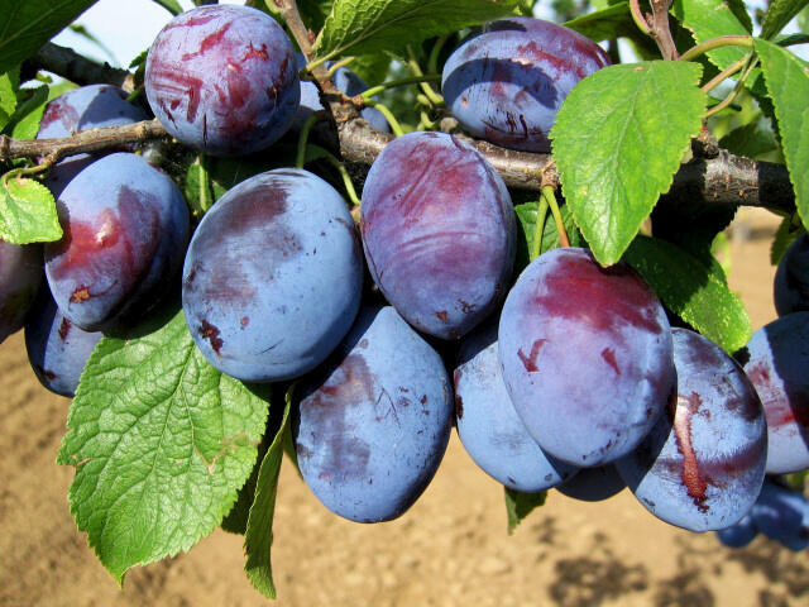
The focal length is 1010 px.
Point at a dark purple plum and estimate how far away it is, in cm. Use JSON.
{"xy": [584, 357], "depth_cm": 19.9}
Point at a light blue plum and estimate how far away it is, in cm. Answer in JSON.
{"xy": [373, 420], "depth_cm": 22.2}
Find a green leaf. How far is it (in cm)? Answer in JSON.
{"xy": [157, 444], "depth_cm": 23.2}
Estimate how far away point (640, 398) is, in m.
0.200
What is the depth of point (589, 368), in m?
0.198
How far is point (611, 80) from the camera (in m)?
0.212
